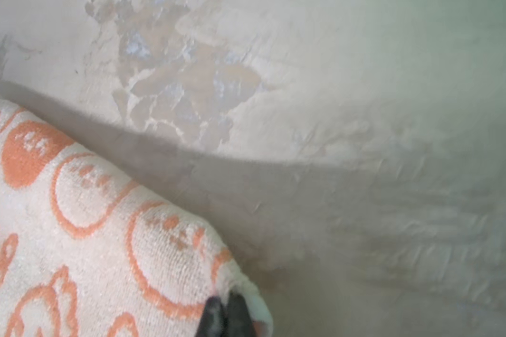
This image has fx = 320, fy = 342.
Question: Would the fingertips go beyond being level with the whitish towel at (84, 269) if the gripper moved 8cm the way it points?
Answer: Yep

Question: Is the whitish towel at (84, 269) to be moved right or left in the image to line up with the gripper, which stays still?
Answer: right

